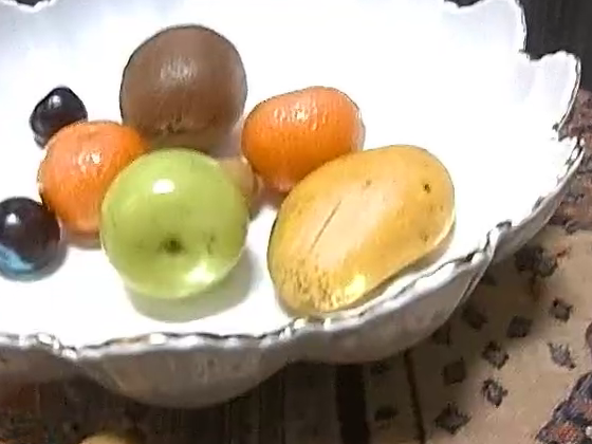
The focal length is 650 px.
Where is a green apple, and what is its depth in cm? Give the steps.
Pixel: (172, 217)
Edges: (130, 163), (216, 284)
Apparent size = sqrt((216 - 130)^2 + (284 - 163)^2) = 148 px
Real size: about 4.6 cm
Depth = focal length * real size / apparent size = 650 * 4.6 / 148 = 20.2 cm
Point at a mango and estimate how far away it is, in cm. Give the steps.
Pixel: (367, 217)
Edges: (271, 279), (443, 166)
Apparent size = sqrt((443 - 271)^2 + (279 - 166)^2) = 206 px
Real size: about 6.7 cm
Depth = focal length * real size / apparent size = 650 * 6.7 / 206 = 21.1 cm
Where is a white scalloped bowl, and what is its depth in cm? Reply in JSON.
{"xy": [437, 74], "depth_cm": 27.9}
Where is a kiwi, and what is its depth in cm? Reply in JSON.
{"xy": [184, 78], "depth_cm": 25.0}
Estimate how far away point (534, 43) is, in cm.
63.6
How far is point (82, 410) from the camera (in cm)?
19.2
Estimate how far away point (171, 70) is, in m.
0.251
